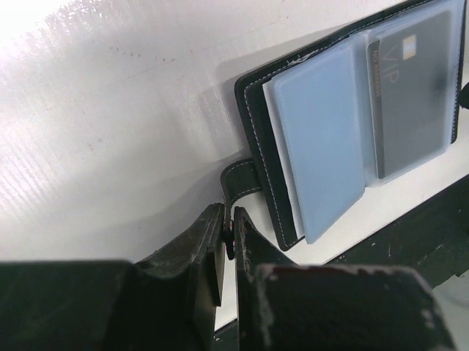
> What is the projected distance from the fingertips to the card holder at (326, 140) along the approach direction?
3.0 cm or so.
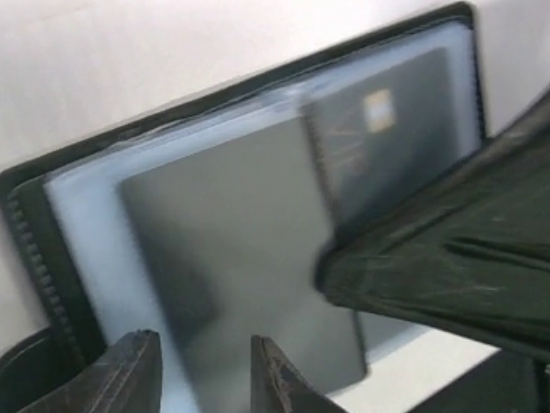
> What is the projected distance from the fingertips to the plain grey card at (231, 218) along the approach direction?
3.4 cm or so.
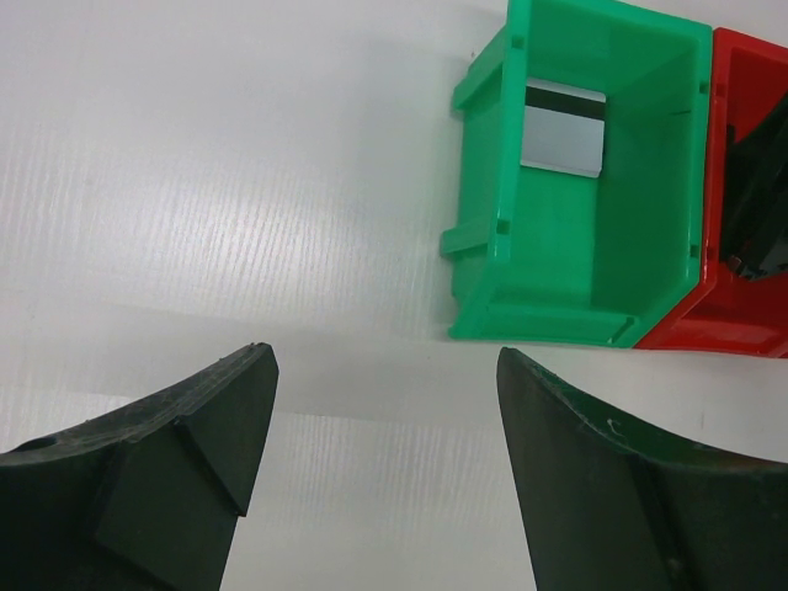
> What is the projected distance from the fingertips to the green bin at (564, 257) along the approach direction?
14.6 cm or so.
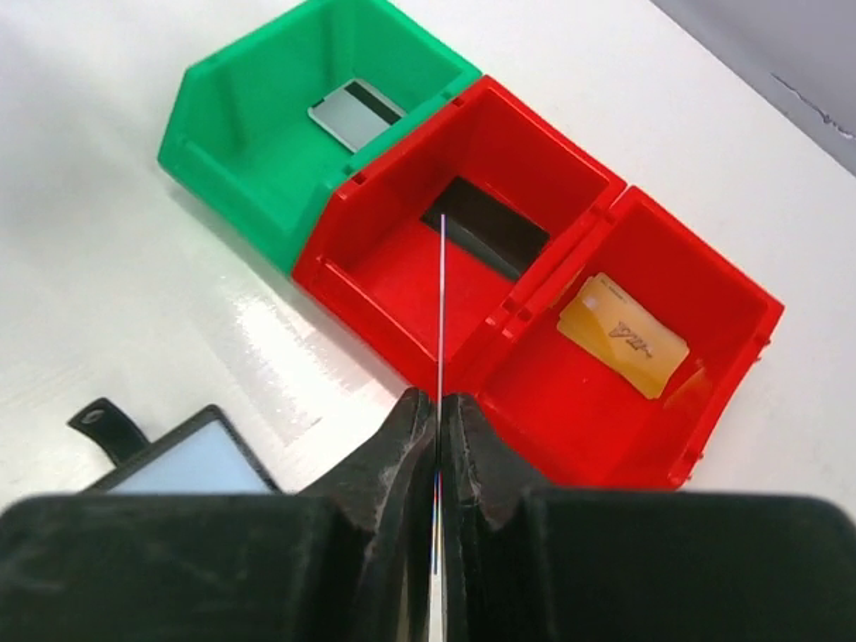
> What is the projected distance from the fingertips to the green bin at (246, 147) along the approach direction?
27.1 cm or so.
